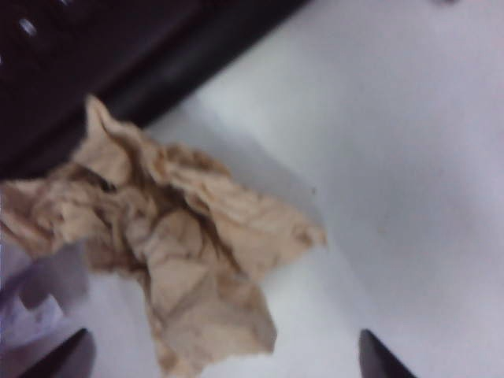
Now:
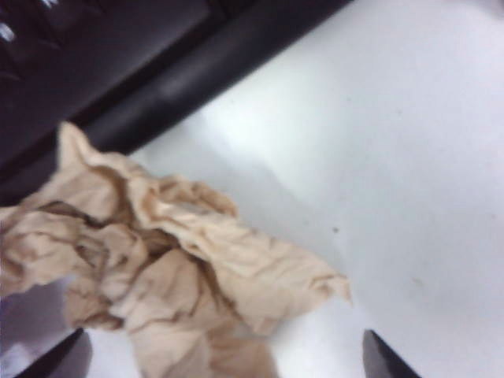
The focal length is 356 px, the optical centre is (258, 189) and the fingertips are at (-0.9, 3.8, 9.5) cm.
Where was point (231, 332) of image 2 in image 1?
[230, 276]
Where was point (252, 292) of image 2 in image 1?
[246, 239]
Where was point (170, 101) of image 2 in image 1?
[171, 83]
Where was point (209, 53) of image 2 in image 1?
[201, 42]
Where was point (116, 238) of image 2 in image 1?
[133, 196]
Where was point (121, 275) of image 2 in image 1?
[142, 222]
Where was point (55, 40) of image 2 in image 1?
[70, 33]
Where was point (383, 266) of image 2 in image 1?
[352, 219]
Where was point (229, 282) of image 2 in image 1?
[227, 230]
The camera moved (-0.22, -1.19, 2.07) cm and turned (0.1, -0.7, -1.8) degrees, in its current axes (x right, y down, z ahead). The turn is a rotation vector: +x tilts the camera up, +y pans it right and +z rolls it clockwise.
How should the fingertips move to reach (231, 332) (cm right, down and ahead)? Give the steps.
In image 1: (230, 276)
Lens distortion: small
Without the rotation = (230, 276) rotated by (-0.1, 0.7, 1.8) degrees = (232, 276)
Shift in y = 276 − 332 = -56 px
Pixels from centre = 276 − 189 = 87 px
Depth = (focal length × move down − pixels from centre × move ahead) / shift = (356 × (-1.19) − 87 × 2.07) / (-56) = (-423.64 − 180.09) / (-56) = -603.73 / (-56) = 10.8 cm
Right of the camera = (x − centre x) × depth / focal length = (231 − 258) × 10.8 / 356 = -0.8 cm
Down from the camera = (y − centre y) × depth / focal length = (332 − 189) × 10.8 / 356 = 4.3 cm
Offset = (right, down, depth) − fingertips = (-0.8, 4.3, 10.8) − (-0.9, 3.8, 9.5) = (0.1, 0.5, 1.3) cm
Between the fingers? maybe
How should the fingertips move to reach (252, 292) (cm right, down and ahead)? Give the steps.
In image 1: (246, 239)
Lens distortion: small
Without the rotation = (246, 239) rotated by (-0.1, 0.7, 1.8) degrees = (249, 239)
Shift in y = 239 − 292 = -53 px
Pixels from centre = 239 − 189 = 50 px
Depth = (focal length × move down − pixels from centre × move ahead) / shift = (356 × (-1.19) − 50 × 2.07) / (-53) = (-423.64 − 103.5) / (-53) = -527.14 / (-53) = 9.9 cm
Right of the camera = (x − centre x) × depth / focal length = (252 − 258) × 9.9 / 356 = -0.2 cm
Down from the camera = (y − centre y) × depth / focal length = (292 − 189) × 9.9 / 356 = 2.9 cm
Offset = (right, down, depth) − fingertips = (-0.2, 2.9, 9.9) − (-0.9, 3.8, 9.5) = (0.7, -0.9, 0.4) cm
Between the fingers? maybe
